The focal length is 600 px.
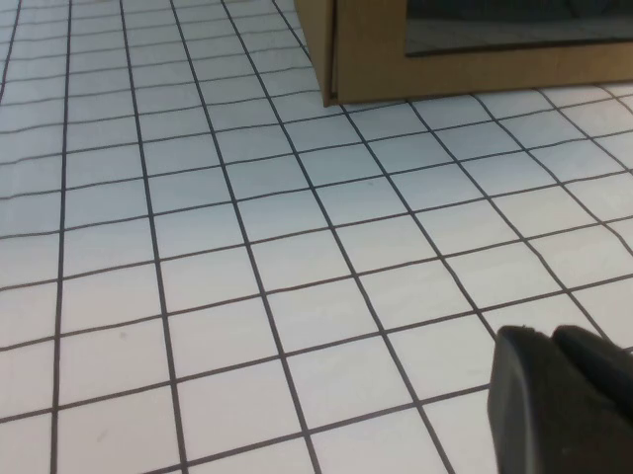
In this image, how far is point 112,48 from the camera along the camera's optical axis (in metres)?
0.516

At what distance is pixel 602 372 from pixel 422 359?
17.4cm

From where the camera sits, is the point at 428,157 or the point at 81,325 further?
the point at 428,157

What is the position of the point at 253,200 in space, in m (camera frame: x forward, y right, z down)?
(0.355, -0.038, -0.025)

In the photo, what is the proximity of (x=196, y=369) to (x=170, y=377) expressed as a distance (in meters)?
0.011

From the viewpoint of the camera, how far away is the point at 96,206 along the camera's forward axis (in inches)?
13.93

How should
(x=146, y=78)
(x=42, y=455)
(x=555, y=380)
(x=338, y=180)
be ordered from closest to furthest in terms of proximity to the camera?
1. (x=555, y=380)
2. (x=42, y=455)
3. (x=338, y=180)
4. (x=146, y=78)

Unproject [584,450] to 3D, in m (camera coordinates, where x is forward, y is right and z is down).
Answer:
(0.075, 0.033, 0.026)

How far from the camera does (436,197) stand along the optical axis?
0.355 metres

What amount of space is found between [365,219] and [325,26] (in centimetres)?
14.7

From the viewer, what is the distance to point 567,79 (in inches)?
17.46

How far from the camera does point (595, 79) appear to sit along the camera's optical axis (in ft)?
1.464

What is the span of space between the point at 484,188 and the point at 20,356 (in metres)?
0.263

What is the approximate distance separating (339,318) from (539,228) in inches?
5.05

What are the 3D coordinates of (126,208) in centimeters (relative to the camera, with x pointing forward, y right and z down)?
(35.2, -11.2, -2.0)

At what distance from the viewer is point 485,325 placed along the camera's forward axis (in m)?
0.282

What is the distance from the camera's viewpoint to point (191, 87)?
0.462m

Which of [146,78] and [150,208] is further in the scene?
[146,78]

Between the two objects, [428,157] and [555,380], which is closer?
[555,380]

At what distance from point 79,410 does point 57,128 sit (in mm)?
238

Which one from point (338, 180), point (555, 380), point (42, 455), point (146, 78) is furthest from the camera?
point (146, 78)

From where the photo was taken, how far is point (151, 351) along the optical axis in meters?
0.274

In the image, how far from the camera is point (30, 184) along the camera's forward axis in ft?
1.221
